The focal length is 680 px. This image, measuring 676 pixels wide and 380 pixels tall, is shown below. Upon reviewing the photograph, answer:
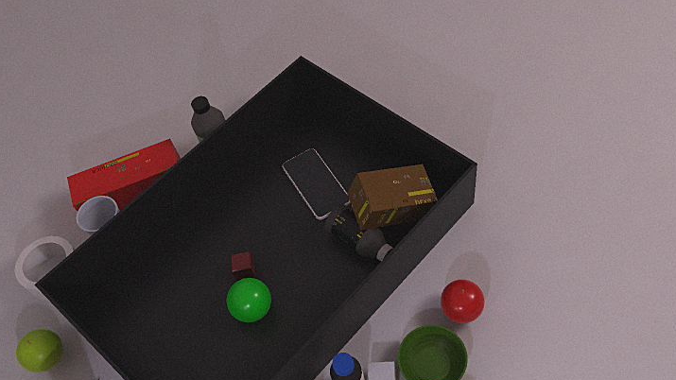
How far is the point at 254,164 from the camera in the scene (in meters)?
1.287

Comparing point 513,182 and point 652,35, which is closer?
point 513,182

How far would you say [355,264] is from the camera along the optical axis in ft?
3.753

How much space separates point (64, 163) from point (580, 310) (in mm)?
995

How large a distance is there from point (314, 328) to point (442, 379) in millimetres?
219

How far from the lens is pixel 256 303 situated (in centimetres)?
106.1

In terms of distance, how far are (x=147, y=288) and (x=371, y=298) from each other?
39.6 cm

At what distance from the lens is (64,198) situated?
1.301m

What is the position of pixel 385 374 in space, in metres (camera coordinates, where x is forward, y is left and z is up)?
(0.996, -0.070, -0.273)

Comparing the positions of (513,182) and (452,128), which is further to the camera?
(452,128)

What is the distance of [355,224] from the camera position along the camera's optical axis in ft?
3.690

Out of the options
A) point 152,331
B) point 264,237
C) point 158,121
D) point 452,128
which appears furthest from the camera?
point 158,121

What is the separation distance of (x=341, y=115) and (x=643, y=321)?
2.099 feet

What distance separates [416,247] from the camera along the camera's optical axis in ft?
3.537

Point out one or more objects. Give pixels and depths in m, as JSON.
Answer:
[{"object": "box", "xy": [123, 175], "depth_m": 1.230}, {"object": "phone", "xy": [316, 183], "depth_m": 1.234}, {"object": "block", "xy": [242, 265], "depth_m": 1.132}]

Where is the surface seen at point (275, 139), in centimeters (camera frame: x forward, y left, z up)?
(131.3, 12.0, 9.7)

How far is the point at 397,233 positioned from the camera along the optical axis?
1166mm

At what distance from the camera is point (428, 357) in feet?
3.406
